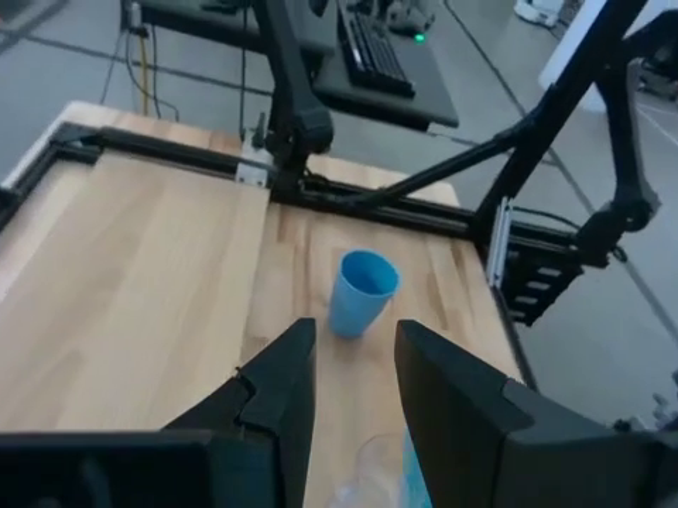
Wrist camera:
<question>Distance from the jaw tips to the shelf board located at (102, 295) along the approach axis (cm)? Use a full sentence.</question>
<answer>The forward offset of the shelf board located at (102, 295) from the gripper's fingertips along the gripper's axis is 25.1 cm.</answer>
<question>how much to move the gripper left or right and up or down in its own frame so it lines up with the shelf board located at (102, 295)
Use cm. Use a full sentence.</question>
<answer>The sideways and vertical offset from the gripper's axis to the shelf board located at (102, 295) is 19.0 cm to the left and 10.4 cm down.</answer>
